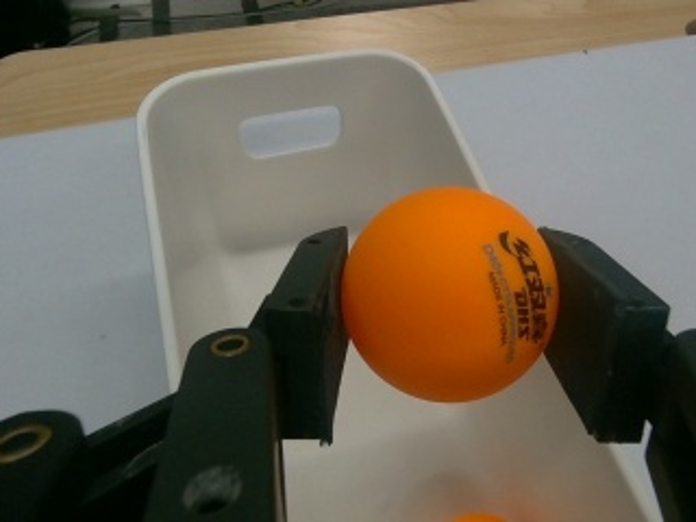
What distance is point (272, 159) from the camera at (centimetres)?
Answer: 20.1 cm
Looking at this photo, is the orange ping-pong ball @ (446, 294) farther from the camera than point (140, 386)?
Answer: No
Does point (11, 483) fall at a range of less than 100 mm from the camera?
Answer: Yes
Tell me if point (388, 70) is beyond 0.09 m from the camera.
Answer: Yes
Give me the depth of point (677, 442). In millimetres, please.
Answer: 65 mm
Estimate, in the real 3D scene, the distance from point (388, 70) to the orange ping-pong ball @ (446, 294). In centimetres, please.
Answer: 12.3 cm
